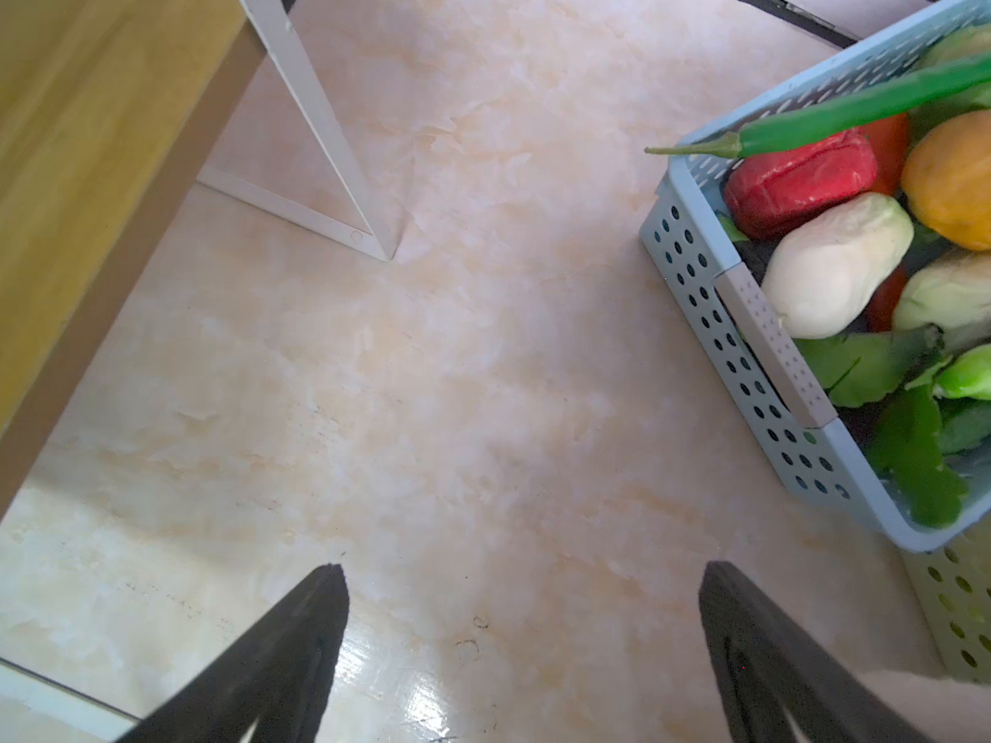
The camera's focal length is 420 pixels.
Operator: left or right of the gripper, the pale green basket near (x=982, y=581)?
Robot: right
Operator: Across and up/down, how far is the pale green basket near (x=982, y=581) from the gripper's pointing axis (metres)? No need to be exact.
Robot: right by 0.24 / down by 0.11
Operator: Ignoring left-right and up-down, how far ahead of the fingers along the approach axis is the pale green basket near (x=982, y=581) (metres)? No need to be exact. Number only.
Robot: 0.08
